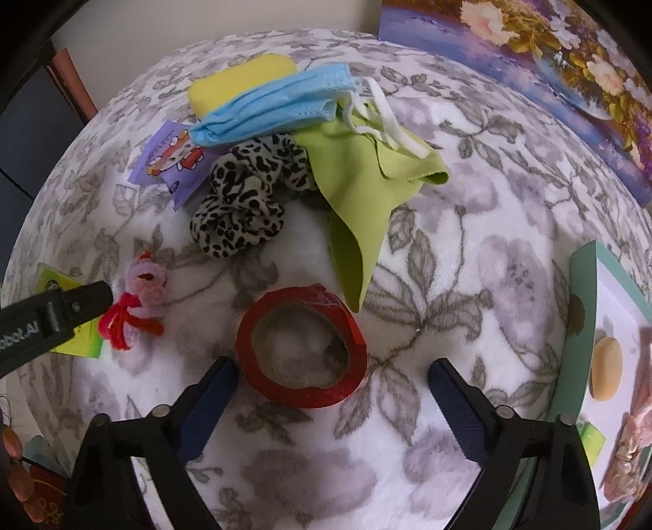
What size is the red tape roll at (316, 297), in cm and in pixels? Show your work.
Physical span ~ 5.3 cm
Edge pixels: (283, 288), (319, 407)
Span in the image = sqrt((319 - 283)**2 + (407 - 288)**2) = 124 px
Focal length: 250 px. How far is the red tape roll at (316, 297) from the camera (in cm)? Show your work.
Distance from the camera = focal length * physical span / span in the image = 250 * 5.3 / 124 = 10.7 cm
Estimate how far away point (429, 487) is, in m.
0.092
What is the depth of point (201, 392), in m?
0.078
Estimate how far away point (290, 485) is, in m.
0.095
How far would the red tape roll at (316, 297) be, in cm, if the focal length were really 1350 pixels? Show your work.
Distance from the camera = focal length * physical span / span in the image = 1350 * 5.3 / 124 = 57.7 cm
